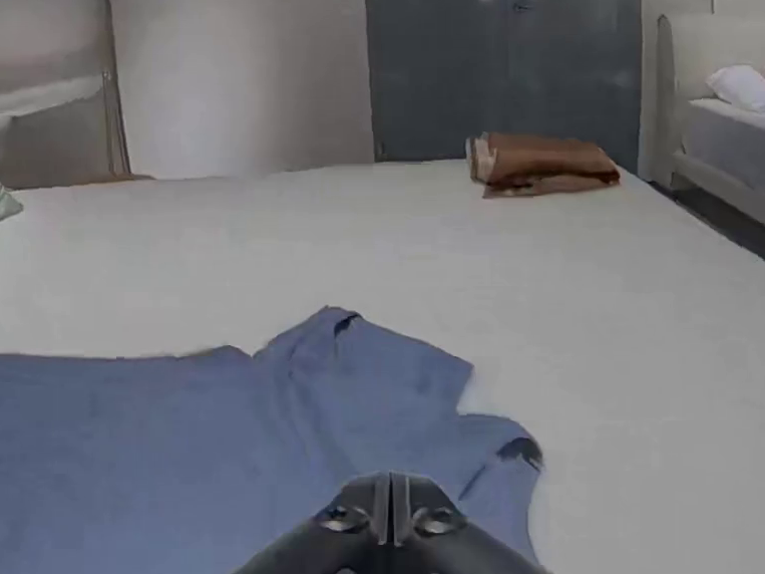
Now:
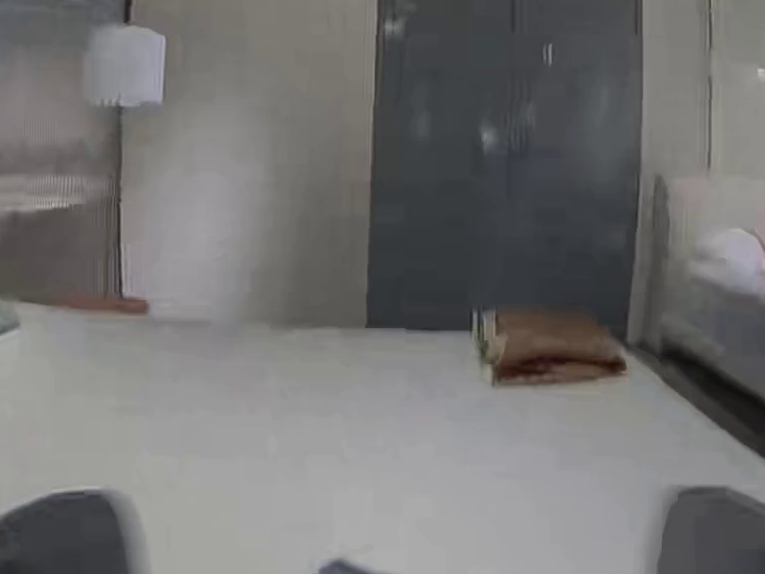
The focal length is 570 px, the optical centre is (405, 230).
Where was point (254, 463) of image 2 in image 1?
[240, 280]
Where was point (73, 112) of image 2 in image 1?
[58, 19]
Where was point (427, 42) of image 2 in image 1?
out of view
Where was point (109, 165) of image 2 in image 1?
[102, 61]
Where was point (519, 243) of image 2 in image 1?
[523, 91]
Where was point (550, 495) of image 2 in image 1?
[535, 286]
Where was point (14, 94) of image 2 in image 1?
out of view
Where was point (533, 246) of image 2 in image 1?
[538, 93]
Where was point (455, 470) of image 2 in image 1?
[439, 270]
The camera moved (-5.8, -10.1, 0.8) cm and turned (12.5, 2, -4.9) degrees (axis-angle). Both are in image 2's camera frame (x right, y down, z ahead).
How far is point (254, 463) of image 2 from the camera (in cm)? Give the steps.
Match in image 1: (240, 280)
Lens distortion: too large to triangulate
Depth by eye ≈ 69.1 cm
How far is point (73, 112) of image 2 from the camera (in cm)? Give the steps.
Match in image 1: (58, 19)
Lens distortion: too large to triangulate
Depth by eye ≈ 232.0 cm
